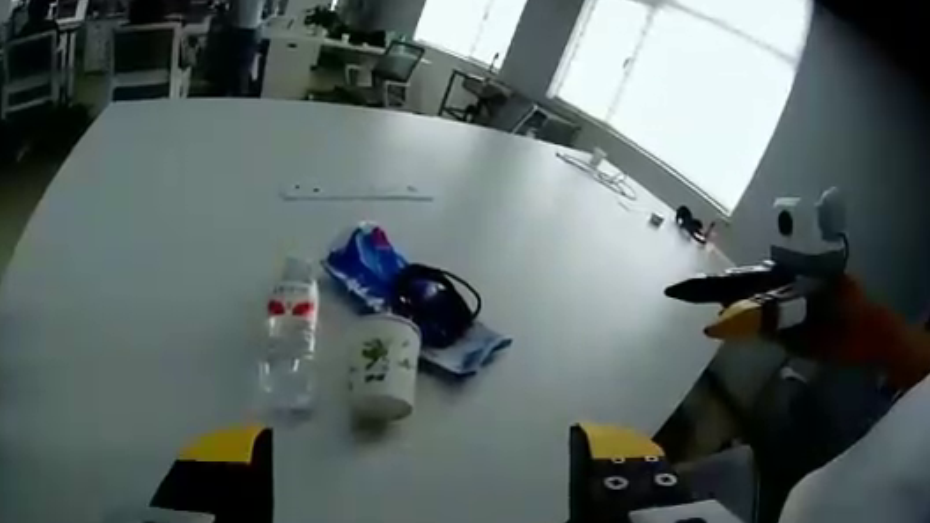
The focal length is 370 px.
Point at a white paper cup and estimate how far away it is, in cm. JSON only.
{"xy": [383, 370], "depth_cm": 29.9}
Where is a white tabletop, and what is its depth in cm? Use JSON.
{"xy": [131, 289], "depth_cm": 32.1}
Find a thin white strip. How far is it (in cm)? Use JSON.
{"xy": [356, 194], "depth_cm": 63.9}
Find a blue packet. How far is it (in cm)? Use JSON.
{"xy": [365, 265], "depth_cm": 43.3}
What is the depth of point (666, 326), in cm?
62.3
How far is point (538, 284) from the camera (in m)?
0.589
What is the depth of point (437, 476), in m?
0.286
